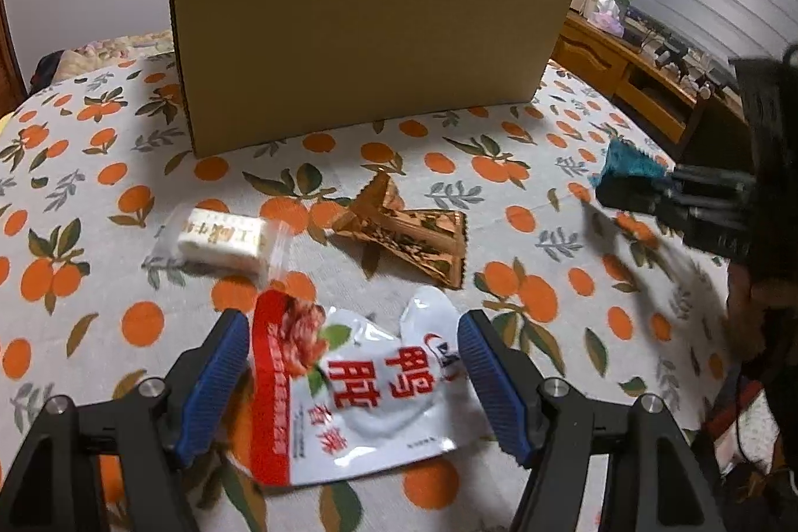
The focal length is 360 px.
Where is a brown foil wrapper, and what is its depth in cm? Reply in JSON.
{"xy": [431, 240], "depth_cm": 15.6}
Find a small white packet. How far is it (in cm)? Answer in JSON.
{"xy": [350, 398], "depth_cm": 10.9}
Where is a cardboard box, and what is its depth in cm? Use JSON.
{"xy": [301, 29], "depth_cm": 16.6}
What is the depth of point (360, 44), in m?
0.189
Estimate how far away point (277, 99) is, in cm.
19.5
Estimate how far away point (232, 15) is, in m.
0.144
